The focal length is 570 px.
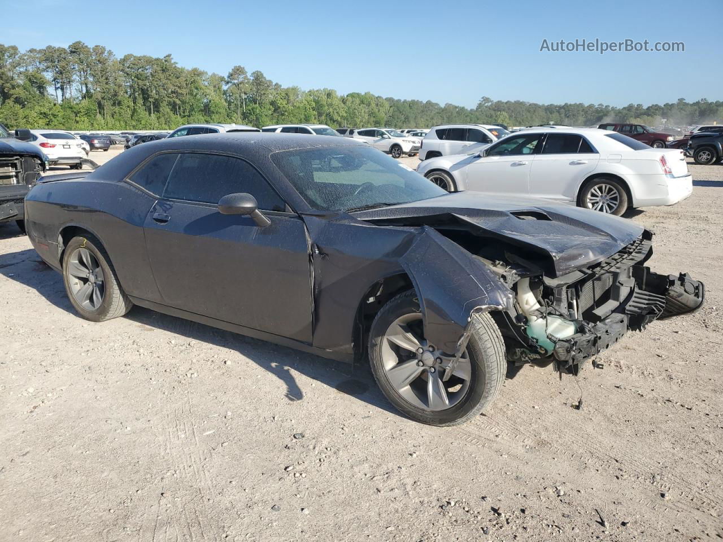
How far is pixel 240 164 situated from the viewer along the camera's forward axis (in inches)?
156

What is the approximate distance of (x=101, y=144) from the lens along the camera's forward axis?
43094 mm

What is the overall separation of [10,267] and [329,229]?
543cm

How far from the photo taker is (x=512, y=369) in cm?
390

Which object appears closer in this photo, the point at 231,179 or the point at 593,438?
the point at 593,438

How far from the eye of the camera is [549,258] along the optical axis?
3180mm

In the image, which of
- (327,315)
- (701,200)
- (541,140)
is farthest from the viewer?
(701,200)

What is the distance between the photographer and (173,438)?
3.18 m

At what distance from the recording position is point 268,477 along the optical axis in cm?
281

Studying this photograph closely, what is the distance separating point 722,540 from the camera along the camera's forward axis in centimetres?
233

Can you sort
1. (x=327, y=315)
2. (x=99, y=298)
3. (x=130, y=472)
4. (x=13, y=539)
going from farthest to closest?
1. (x=99, y=298)
2. (x=327, y=315)
3. (x=130, y=472)
4. (x=13, y=539)

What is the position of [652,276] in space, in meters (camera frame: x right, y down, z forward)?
(2.08, 0.04, 4.06)

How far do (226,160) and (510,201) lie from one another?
6.77 feet

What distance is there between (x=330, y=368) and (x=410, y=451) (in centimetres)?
116

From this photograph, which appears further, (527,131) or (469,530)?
(527,131)

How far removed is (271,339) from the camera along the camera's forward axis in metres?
3.81

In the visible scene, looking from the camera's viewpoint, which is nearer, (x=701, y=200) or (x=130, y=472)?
(x=130, y=472)

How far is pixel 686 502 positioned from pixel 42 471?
122 inches

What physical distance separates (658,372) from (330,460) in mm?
2396

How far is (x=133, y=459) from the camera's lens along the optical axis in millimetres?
2990

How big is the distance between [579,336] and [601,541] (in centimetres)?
111

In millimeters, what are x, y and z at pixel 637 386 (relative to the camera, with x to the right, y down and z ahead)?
(1791, 750, 3686)

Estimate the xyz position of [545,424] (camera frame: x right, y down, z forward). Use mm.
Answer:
(1056, 881, 3252)
